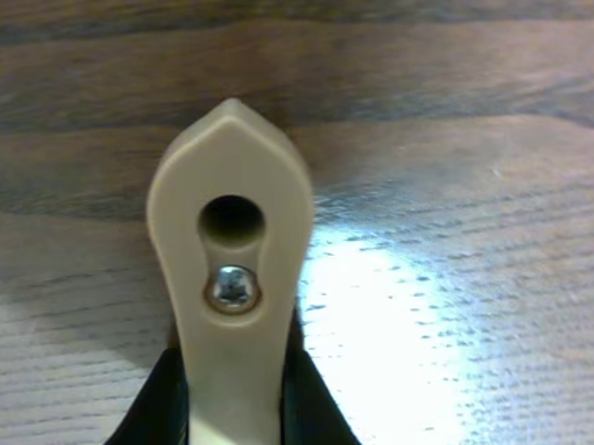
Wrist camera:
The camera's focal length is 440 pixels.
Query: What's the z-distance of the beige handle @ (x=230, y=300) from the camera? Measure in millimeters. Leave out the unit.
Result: 76
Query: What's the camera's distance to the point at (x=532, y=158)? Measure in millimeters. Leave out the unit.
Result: 84
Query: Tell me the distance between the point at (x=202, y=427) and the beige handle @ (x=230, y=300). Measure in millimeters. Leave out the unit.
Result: 28
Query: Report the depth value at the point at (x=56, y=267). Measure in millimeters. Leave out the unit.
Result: 82
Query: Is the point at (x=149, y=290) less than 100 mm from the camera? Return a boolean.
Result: True
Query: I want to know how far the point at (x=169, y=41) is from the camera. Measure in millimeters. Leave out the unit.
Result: 68
